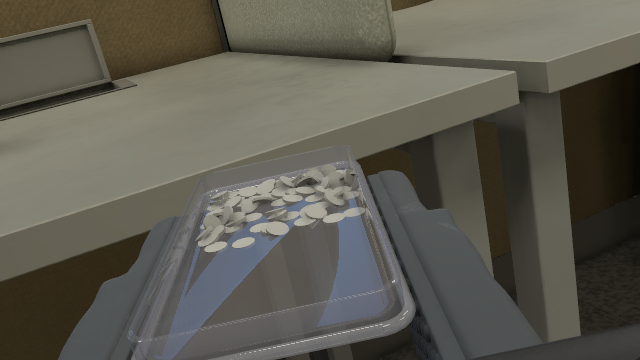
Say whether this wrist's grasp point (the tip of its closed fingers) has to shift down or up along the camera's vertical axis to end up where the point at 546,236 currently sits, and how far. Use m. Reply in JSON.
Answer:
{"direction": "down", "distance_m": 0.034}

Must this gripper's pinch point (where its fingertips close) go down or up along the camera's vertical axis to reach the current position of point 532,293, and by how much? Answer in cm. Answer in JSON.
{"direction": "down", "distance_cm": 9.0}

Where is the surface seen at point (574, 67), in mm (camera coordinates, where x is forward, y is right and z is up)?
(455, 190, 84)

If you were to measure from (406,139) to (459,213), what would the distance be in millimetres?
113

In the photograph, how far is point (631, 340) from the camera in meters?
0.070

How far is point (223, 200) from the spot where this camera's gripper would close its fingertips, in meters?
0.021

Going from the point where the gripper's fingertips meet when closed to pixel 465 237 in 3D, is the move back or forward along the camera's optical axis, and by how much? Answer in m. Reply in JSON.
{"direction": "back", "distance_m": 0.057}

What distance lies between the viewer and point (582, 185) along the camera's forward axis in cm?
154.9

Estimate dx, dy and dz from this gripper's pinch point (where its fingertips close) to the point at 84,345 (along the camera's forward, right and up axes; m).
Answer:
(-0.067, -0.035, -0.017)

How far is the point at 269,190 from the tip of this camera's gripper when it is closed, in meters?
0.014

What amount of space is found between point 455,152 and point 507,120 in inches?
2.94

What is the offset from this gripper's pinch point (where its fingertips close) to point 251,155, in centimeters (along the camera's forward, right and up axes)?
(18.1, -3.1, 3.0)

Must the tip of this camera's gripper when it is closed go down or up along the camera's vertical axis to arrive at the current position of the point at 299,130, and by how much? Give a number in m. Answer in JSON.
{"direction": "up", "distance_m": 0.048}

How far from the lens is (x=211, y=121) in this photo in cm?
49.5

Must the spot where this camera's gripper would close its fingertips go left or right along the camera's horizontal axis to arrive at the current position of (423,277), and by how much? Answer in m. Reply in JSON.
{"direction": "right", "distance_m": 0.030}

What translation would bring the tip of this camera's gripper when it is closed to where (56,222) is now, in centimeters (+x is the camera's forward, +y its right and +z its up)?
(14.3, -13.2, -0.8)

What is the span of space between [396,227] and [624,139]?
1634mm

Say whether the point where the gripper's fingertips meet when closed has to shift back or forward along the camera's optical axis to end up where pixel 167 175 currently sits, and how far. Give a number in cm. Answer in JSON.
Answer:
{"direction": "forward", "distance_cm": 17.7}

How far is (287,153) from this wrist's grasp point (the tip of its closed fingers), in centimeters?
19.3

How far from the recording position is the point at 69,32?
3.112ft
